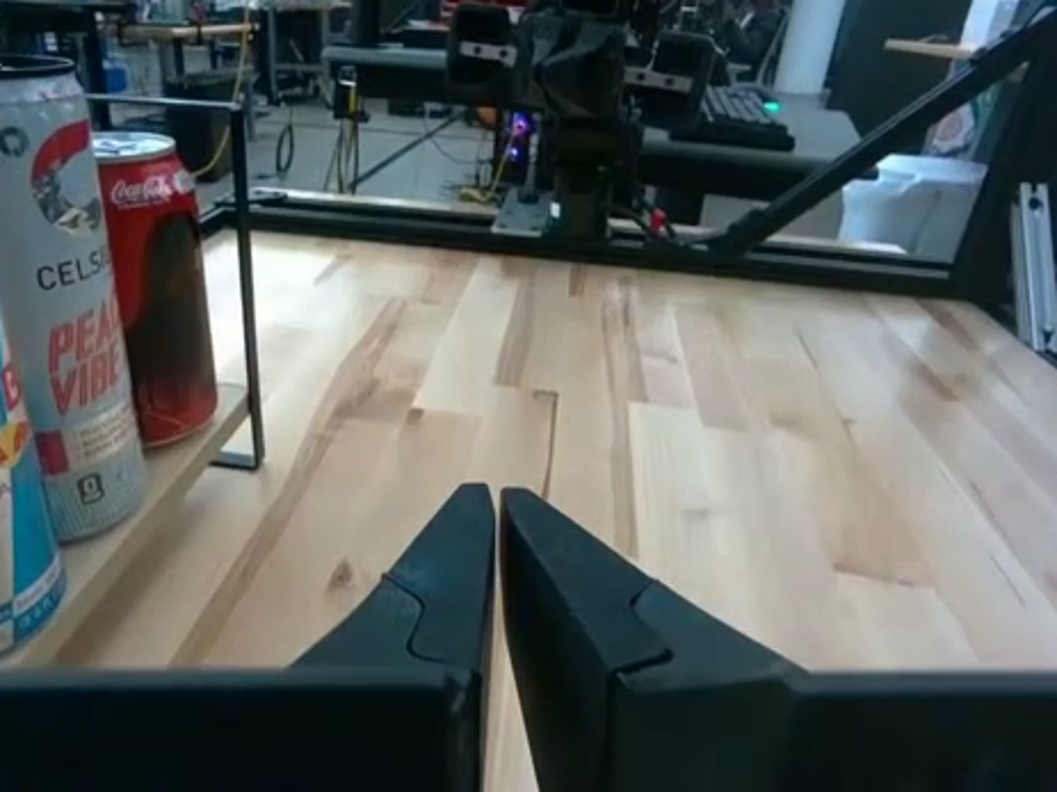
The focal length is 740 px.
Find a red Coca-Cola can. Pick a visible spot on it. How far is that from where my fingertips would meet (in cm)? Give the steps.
Where the fingertips would meet: at (497, 517), depth ≈ 11.0 cm
Red Coca-Cola can: at (151, 201), depth ≈ 27.2 cm
Ahead = object depth − fingertip depth = 27.2 − 11.0 = 16.2 cm
Right of the fingertips ≈ -11.2 cm
Down from the fingertips ≈ -8.8 cm
Distance = √(ahead² + right² + down²) = √(16.2² + (-11.2)² + (-8.8)²) = 21.6 cm
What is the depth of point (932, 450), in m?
0.436
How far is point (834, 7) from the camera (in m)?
3.450
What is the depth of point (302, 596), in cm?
31.1
